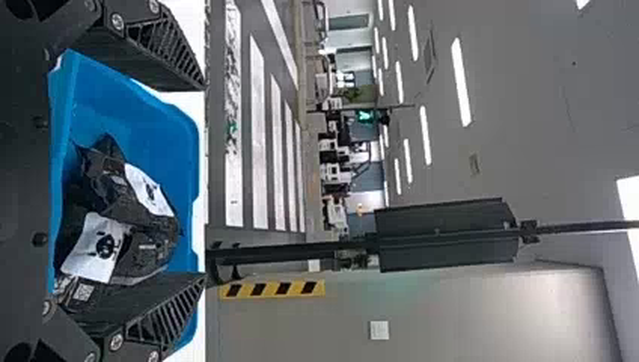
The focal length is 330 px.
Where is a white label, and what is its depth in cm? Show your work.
Position in the image: (145, 186)
Edges: (135, 166), (160, 214)
Span in pixels = sqrt((160 - 135)^2 + (214 - 166)^2) = 54 px
Actual span: about 6.4 cm
Depth = focal length * actual span / span in pixels = 330 * 6.4 / 54 = 39.1 cm
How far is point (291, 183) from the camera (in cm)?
558.2
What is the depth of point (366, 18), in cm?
750.2
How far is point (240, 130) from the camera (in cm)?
319.6
